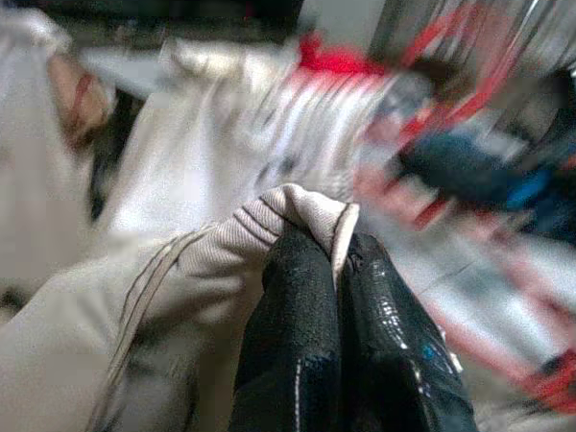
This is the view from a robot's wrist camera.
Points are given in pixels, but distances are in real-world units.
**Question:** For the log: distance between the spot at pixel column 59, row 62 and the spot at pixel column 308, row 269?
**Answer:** Around 720 millimetres.

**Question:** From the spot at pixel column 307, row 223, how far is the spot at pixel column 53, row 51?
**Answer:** Around 687 millimetres.

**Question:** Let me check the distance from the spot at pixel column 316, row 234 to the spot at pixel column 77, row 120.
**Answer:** Around 709 millimetres.

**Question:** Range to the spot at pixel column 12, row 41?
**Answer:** Around 592 millimetres.

